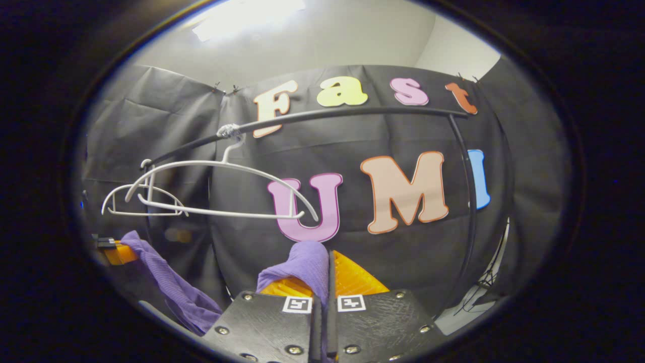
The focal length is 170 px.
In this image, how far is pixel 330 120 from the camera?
24.71 inches

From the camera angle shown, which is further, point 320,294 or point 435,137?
point 435,137

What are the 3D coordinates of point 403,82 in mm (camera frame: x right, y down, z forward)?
(439, -637, 625)

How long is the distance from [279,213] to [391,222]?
44.1 centimetres

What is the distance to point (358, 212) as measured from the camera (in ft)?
1.891

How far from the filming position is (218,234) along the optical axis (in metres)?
0.587

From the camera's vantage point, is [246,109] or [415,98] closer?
[415,98]

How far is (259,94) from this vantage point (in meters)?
0.746

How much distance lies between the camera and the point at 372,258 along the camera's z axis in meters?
0.555

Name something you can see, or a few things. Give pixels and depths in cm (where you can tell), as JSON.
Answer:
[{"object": "black rail", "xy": [322, 116], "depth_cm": 25.7}, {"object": "purple garment", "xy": [171, 282]}]

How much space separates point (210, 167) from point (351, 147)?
650 millimetres

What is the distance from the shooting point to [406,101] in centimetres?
60.3

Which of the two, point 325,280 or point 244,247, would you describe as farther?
point 244,247

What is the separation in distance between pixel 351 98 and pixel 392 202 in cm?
54.7

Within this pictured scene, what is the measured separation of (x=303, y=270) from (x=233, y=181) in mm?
668

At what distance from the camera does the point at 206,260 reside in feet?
1.730

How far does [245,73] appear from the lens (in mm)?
944

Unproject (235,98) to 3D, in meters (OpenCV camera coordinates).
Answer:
(-0.573, -0.647, 0.785)
